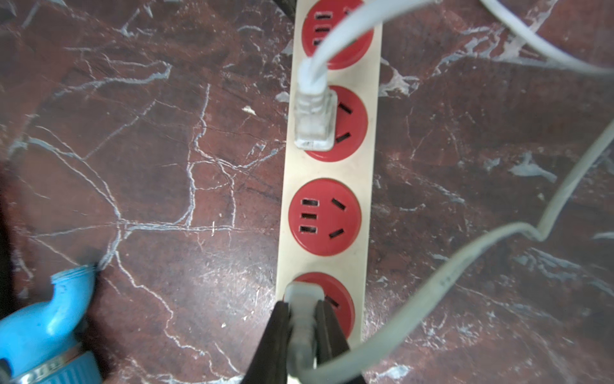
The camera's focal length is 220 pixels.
Q1. Depth-wise, pixel (315, 80) or pixel (426, 215): which comes first?
1) pixel (315, 80)
2) pixel (426, 215)
A1. 1) pixel (315, 80)

Q2. Can you tell how far pixel (211, 308) is from the camera?
1) 0.07 m
2) 0.15 m
3) 0.03 m
4) 0.32 m
A2. 2) 0.15 m

Q3. What is the depth value of pixel (310, 331)?
1) 0.08 m
2) 0.16 m
A3. 1) 0.08 m

Q4. Next: pixel (543, 210) or pixel (116, 190), which is closer to the camera?
1) pixel (116, 190)
2) pixel (543, 210)
A4. 2) pixel (543, 210)

Q5. Could you estimate how far pixel (534, 74) is from the camera?
1) 0.04 m
2) 0.13 m
3) 0.07 m
A5. 2) 0.13 m

Q6. From pixel (534, 74), how far is pixel (315, 80)?
1) 0.33 m
2) 0.15 m
A6. 2) 0.15 m

